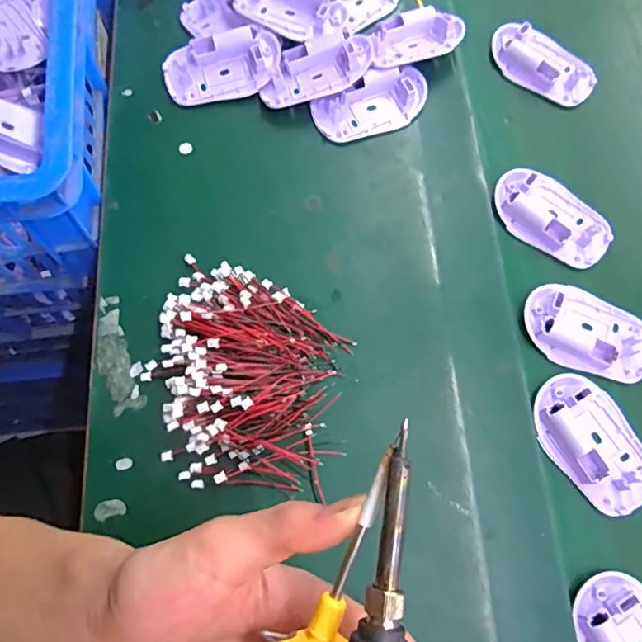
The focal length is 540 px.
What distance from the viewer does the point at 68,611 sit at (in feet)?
0.75

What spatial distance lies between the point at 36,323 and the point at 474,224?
458 mm

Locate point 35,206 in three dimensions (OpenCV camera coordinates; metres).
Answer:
(-0.192, -0.077, 0.360)

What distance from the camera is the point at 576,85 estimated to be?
46.4 centimetres

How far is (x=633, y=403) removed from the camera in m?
0.38

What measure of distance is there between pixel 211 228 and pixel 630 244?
0.33m

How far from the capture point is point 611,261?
1.385 feet

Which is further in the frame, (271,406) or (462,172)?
(462,172)

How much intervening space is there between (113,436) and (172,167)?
0.689ft

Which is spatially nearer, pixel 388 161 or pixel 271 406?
pixel 271 406

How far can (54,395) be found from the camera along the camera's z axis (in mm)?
804

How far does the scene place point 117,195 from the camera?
0.41m

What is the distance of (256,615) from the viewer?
0.21 m

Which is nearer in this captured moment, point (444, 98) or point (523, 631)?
point (523, 631)

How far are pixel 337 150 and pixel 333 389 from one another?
0.645 feet

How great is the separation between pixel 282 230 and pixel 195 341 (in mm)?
111

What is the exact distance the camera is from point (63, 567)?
238mm

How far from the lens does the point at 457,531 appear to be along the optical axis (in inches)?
13.48

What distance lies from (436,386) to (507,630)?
0.504ft

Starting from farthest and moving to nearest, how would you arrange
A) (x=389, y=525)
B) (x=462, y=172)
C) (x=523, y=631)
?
(x=462, y=172) → (x=523, y=631) → (x=389, y=525)

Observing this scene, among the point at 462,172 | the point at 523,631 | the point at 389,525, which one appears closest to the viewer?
the point at 389,525

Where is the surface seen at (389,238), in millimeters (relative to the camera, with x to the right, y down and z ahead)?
(52, -64, 412)

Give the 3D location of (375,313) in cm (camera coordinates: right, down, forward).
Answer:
(3.9, -0.6, 39.2)
